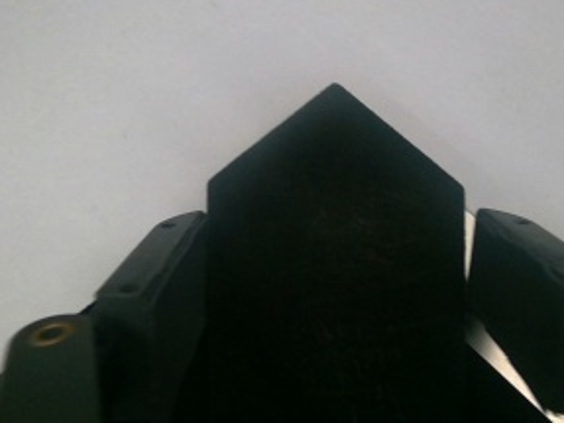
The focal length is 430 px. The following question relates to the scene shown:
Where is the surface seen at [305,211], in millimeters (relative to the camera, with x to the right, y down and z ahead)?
(6, 0, 104)

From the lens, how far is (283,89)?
14.0 cm

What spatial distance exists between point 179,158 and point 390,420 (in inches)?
3.55

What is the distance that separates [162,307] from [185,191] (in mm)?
62

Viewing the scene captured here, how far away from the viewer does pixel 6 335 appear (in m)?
0.11

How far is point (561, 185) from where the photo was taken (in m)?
0.12

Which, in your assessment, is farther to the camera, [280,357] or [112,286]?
[280,357]

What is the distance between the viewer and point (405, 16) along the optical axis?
0.15 meters

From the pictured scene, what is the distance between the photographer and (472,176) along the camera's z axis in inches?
4.88

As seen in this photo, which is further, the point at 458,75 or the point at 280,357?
the point at 458,75

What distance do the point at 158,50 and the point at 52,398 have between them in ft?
0.41

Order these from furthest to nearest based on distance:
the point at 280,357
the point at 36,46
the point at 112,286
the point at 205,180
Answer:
the point at 36,46, the point at 205,180, the point at 280,357, the point at 112,286

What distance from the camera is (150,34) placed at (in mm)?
153

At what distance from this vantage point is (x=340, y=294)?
9.5cm

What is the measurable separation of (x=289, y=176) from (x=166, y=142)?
56 mm

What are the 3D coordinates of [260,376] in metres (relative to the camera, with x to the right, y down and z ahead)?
(-0.004, 0.033, 0.086)

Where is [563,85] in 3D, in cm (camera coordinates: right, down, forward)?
(9.4, -4.2, 13.8)

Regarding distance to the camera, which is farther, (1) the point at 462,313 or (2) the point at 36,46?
(2) the point at 36,46

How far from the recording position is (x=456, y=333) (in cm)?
8.0

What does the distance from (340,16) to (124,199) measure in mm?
99

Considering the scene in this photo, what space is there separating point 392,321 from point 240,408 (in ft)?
0.12

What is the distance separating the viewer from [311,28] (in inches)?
5.98

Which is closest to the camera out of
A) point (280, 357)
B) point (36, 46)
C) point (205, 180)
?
point (280, 357)
